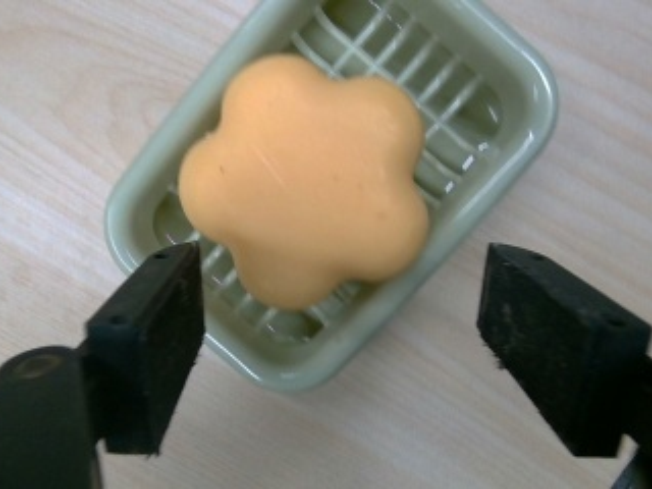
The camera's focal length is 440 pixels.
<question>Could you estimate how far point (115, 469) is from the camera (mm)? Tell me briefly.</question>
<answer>The depth is 169 mm.</answer>
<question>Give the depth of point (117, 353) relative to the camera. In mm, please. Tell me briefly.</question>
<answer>Maybe 66 mm.</answer>
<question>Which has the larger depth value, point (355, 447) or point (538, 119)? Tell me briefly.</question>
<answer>I think point (355, 447).</answer>
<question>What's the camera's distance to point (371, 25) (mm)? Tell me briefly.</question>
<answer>Close to 150 mm.</answer>
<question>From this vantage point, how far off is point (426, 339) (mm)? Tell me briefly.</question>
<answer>162 mm or so.</answer>
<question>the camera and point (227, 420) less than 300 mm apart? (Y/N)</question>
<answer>Y</answer>
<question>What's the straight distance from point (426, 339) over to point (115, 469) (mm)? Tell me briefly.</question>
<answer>Just about 131 mm.</answer>
